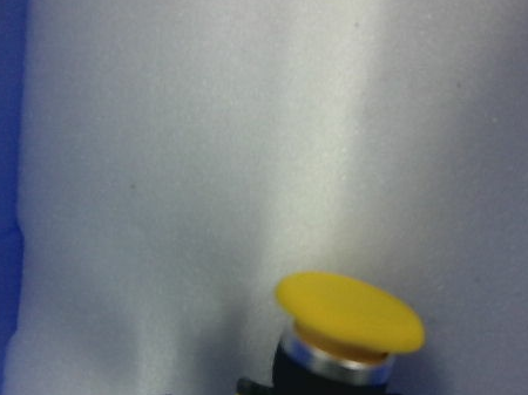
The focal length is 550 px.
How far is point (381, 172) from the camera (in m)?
0.156
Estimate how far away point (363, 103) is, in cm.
15.4
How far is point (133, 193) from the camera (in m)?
0.163
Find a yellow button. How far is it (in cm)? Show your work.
Position in the image: (346, 317)
Edge pixels: (277, 297), (422, 341)
Size in pixels = sqrt((422 - 277)**2 + (341 - 297)**2) = 152 px
Physical size ~ 4.1 cm
Distance = focal length * physical size / size in pixels = 550 * 4.1 / 152 = 14.8 cm
